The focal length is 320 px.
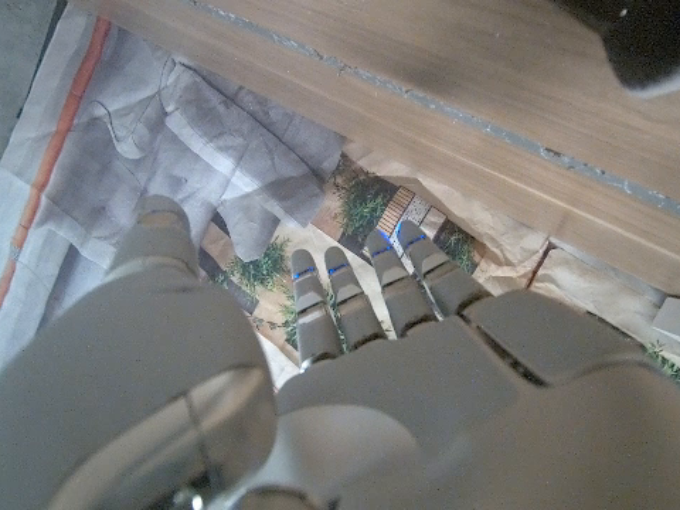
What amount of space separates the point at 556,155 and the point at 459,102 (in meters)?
0.074

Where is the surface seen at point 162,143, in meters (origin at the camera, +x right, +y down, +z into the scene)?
(-0.352, -0.203, 0.667)

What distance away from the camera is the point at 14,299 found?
816mm

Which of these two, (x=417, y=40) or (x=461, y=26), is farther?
(x=417, y=40)

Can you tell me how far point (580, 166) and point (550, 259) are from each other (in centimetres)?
28.3

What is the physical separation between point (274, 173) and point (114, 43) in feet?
1.525

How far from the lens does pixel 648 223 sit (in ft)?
0.742

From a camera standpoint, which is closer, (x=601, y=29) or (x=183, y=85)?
(x=601, y=29)

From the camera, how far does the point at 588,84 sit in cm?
13.3

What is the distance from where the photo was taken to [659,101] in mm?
120

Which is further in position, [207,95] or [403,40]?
[207,95]

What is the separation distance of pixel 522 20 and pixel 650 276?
1.312ft

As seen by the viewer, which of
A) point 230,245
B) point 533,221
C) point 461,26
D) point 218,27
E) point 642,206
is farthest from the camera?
point 230,245

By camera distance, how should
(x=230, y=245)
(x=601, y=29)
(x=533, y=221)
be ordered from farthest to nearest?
1. (x=230, y=245)
2. (x=533, y=221)
3. (x=601, y=29)

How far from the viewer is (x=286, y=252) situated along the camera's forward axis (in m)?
0.553

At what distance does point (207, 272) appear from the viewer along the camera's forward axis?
0.629m

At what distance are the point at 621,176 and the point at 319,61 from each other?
242mm

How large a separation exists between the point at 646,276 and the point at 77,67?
43.61 inches

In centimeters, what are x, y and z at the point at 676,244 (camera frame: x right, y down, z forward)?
(26.8, -0.8, 23.3)

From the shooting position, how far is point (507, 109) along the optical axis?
18.9 cm

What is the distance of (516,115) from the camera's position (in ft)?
0.622

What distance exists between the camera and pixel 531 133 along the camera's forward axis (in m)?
0.198

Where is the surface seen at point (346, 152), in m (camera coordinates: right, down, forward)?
(0.013, -0.158, 0.539)
